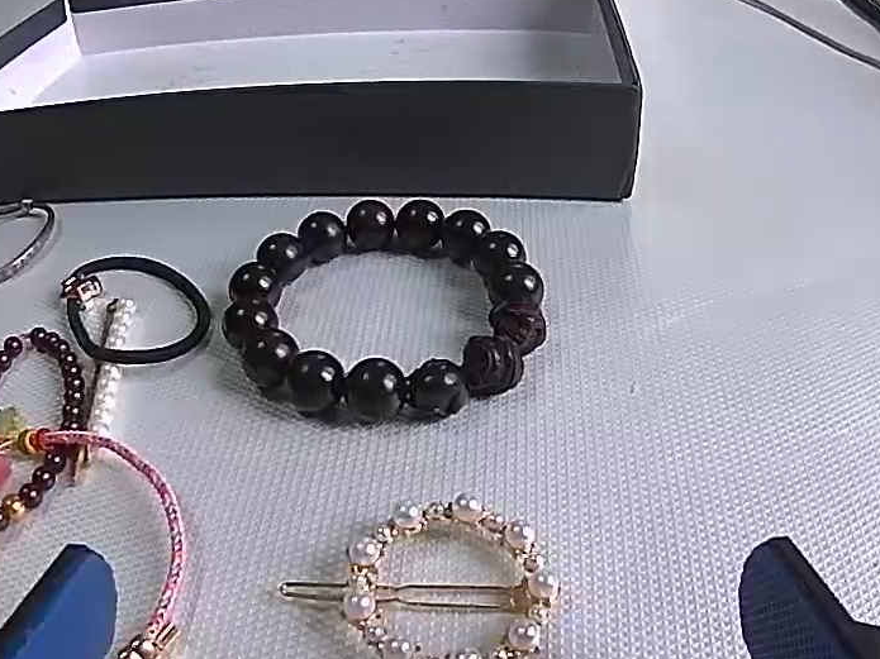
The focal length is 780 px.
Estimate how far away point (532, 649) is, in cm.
13.0
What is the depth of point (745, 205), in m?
0.24
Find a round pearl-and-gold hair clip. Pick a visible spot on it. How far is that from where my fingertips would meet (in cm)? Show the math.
Where the fingertips would meet: at (426, 554), depth: about 12.9 cm
Round pearl-and-gold hair clip: at (531, 596), depth: about 13.8 cm
Forward = object depth - fingertip depth = 13.8 - 12.9 = 0.9 cm
Right of the fingertips: about 1.9 cm
Down from the fingertips: about 1.1 cm
Straight-line distance = sqrt(forward^2 + right^2 + down^2) = sqrt(0.9^2 + 1.9^2 + 1.1^2) = 2.4 cm
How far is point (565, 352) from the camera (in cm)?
19.4
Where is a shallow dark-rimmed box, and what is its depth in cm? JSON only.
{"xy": [151, 55], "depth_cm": 38.4}
